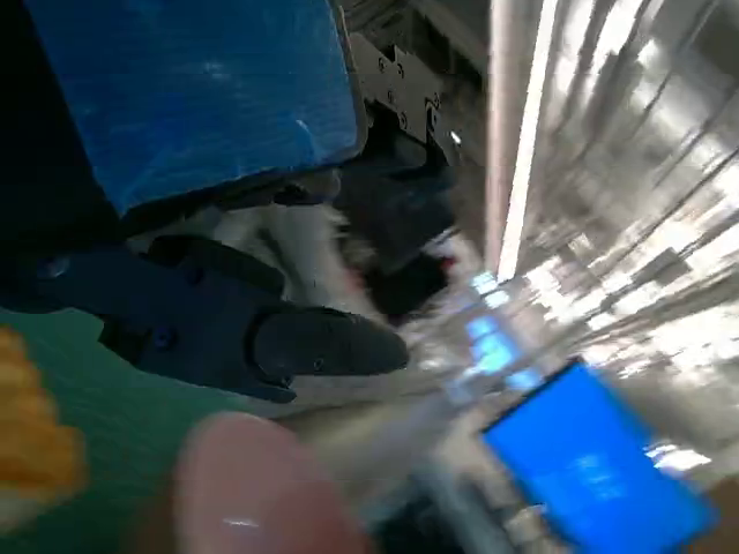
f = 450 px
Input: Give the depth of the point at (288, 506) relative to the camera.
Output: The point at (288, 506) sits about 34.1 centimeters away.
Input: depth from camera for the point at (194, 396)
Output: I'd estimate 47.5 centimeters.
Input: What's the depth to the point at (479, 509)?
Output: 105.4 centimeters from the camera.
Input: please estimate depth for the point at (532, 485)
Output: The camera is 100.1 centimeters from the point at (532, 485).
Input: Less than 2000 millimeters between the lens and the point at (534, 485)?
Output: yes
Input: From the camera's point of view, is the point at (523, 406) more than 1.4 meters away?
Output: no
